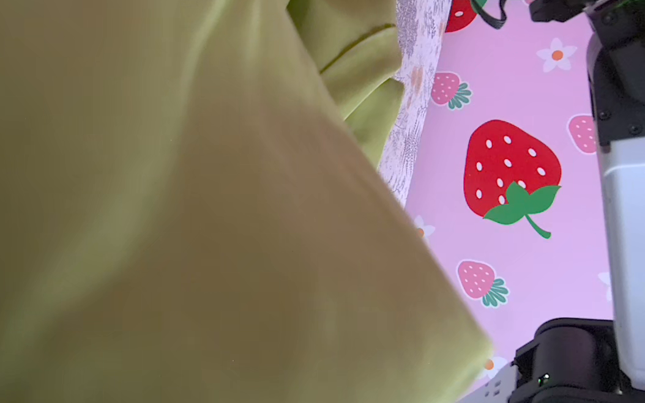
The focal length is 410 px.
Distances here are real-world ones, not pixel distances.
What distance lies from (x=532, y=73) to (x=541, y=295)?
376mm

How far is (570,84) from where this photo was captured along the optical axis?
747 millimetres

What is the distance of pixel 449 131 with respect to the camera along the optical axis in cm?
82.2

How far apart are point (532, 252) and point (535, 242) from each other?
1.7cm

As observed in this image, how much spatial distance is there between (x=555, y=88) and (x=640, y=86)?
626 millimetres

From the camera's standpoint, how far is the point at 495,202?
0.78 metres

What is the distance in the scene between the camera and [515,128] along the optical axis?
2.548 ft

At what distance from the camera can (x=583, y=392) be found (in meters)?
0.30

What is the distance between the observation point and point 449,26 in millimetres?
838

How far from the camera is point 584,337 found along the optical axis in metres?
0.34

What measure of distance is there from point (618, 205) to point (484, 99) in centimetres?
61.4

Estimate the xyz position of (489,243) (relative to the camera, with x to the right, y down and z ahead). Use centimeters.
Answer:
(30.6, 7.3, 77.7)

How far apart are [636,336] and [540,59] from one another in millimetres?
632

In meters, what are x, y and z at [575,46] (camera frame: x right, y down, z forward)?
(0.450, -0.260, 0.748)

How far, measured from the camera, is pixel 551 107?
0.76 meters

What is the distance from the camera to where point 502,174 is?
2.554ft

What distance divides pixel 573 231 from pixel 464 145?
230 millimetres

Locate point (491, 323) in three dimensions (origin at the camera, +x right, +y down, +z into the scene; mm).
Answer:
(303, 206, 765)
